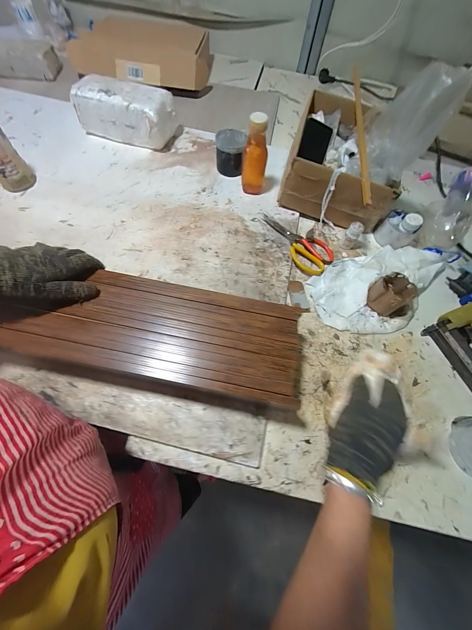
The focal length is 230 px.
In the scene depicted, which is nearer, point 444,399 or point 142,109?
point 444,399

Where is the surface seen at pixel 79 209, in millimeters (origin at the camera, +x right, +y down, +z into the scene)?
(-382, -259, 571)

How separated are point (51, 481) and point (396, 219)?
2.375ft

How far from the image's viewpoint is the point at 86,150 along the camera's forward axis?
0.669 meters

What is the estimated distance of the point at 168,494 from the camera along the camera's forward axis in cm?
52.5

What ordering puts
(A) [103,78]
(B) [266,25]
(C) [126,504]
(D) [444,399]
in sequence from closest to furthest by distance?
1. (C) [126,504]
2. (D) [444,399]
3. (A) [103,78]
4. (B) [266,25]

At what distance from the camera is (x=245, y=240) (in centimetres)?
55.4

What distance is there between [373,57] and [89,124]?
0.965 metres

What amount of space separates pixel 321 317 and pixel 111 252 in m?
0.478

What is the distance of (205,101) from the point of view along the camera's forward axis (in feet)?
2.620

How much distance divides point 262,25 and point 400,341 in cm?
121.9

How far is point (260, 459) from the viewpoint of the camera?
0.376 metres

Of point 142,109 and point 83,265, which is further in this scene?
point 142,109

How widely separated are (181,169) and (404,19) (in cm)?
78.8

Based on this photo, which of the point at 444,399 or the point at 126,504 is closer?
the point at 126,504

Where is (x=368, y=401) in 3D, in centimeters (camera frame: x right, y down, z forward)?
(16.1, 10.4, 28.3)

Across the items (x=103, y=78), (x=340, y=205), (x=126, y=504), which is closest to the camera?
(x=126, y=504)

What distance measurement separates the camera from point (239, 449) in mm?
365

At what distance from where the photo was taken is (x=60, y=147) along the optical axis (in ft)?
2.251

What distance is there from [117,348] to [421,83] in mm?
622

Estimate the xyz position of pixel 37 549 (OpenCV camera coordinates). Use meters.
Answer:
(-0.126, 0.149, 0.149)

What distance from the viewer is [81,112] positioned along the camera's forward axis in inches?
25.18

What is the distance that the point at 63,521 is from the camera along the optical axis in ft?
0.557
